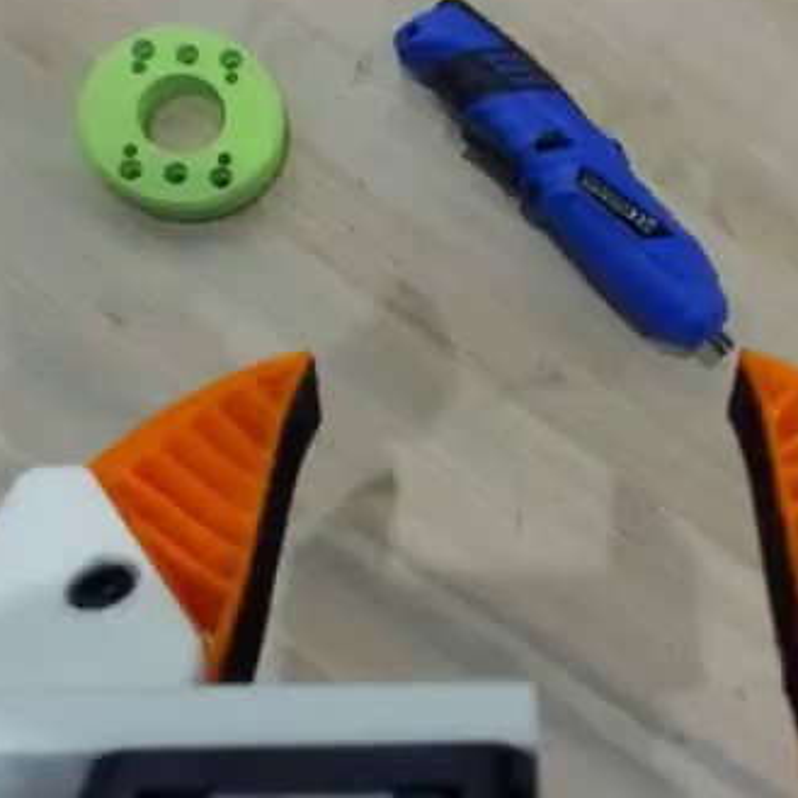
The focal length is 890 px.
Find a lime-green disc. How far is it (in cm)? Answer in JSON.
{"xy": [190, 187], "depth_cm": 39.2}
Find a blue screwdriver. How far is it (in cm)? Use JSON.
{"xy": [542, 146], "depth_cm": 40.6}
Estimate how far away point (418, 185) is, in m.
0.431
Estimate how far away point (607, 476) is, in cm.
42.0
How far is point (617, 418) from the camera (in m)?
0.426
